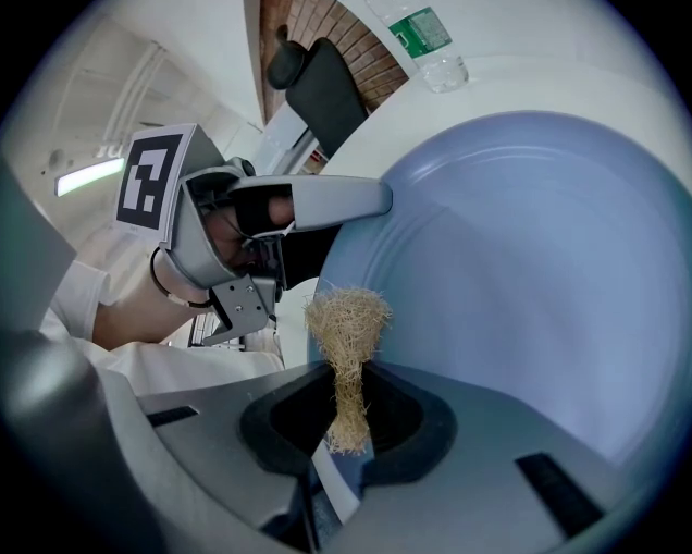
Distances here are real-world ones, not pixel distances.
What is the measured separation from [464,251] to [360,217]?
0.229 ft

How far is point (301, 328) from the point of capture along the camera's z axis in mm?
199

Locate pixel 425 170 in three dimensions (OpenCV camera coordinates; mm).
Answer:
(58, -77, 100)

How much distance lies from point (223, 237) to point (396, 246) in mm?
119

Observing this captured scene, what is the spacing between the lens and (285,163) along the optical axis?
0.961 m

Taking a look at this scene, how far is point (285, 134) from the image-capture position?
944 mm

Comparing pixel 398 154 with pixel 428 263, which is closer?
pixel 428 263

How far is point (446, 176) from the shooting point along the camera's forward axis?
0.312ft

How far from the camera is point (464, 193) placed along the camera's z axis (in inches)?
3.60

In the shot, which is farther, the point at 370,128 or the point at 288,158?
the point at 288,158

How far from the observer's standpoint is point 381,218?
118 mm

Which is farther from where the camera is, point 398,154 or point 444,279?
point 398,154

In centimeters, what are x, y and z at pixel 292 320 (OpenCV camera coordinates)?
(-7.4, 6.0, 21.7)

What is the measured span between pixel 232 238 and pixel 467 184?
16.1cm

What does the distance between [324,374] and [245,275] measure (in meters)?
0.080

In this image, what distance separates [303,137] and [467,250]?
1.317m

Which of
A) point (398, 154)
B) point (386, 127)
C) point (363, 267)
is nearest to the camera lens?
point (363, 267)

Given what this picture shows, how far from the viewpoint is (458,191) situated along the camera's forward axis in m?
0.093

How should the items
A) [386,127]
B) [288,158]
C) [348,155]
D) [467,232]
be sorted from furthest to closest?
[288,158] → [348,155] → [386,127] → [467,232]

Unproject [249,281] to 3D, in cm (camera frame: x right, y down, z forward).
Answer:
(-6.4, 0.3, 10.1)

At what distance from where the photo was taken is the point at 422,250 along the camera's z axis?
10.8 centimetres

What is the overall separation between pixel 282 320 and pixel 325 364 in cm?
15.9

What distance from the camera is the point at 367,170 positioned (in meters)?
0.200
